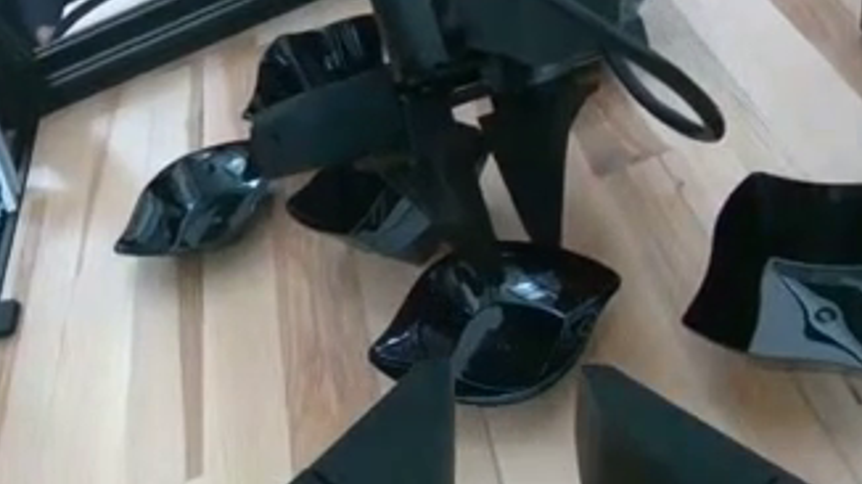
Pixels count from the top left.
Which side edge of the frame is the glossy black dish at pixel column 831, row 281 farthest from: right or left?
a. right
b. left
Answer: b
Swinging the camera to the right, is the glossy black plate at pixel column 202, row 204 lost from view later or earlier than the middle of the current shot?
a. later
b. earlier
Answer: b
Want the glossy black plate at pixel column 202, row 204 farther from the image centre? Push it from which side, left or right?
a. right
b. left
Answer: a
